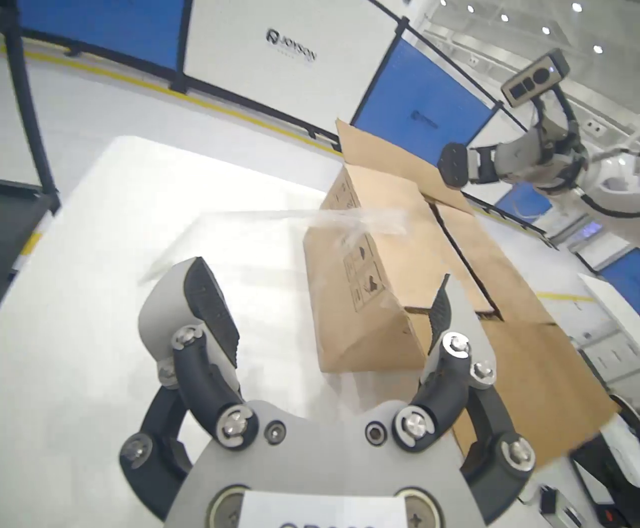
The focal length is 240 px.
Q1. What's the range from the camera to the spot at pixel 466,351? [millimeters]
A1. 82 mm

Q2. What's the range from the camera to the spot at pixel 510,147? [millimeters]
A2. 264 mm

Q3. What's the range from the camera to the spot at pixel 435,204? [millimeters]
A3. 394 mm

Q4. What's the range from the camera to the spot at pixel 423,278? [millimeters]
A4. 231 mm

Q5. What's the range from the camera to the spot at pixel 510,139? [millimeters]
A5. 2735 mm

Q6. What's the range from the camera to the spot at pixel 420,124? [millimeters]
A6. 2452 mm

